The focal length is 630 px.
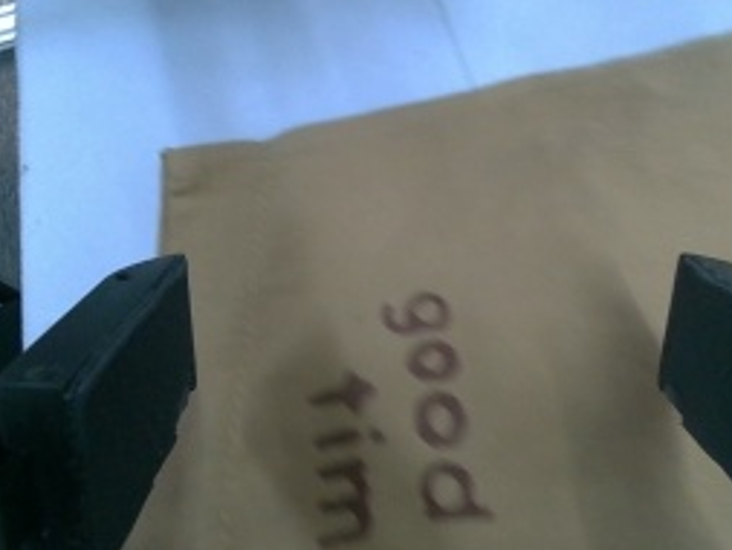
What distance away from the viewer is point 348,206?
135 mm

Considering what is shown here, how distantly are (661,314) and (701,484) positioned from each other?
3.1cm

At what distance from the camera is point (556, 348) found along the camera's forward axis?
0.121 metres

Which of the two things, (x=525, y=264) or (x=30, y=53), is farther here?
(x=30, y=53)

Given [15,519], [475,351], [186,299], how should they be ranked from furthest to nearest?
[475,351] → [186,299] → [15,519]

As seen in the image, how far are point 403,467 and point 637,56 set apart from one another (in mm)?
106

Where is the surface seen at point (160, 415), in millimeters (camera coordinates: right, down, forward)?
(-28, 19, 86)

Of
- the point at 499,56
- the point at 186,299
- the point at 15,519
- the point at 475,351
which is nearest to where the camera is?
the point at 15,519

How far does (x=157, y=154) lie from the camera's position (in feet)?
0.472

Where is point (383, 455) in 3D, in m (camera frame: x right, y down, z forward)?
(0.003, 0.033, 0.116)

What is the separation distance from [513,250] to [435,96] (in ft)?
0.136

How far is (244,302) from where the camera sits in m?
0.129

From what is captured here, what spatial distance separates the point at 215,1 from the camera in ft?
0.520

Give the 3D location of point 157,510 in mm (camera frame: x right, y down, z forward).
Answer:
(-38, 43, 116)

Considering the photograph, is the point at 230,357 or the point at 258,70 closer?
the point at 230,357

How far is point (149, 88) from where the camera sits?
0.151 meters

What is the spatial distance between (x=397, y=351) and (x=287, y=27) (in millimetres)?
86

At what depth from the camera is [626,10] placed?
0.488ft

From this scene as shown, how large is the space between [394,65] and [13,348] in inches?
7.76

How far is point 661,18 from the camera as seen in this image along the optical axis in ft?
0.483

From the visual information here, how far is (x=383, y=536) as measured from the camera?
4.38 inches

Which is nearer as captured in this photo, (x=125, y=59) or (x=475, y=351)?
(x=475, y=351)
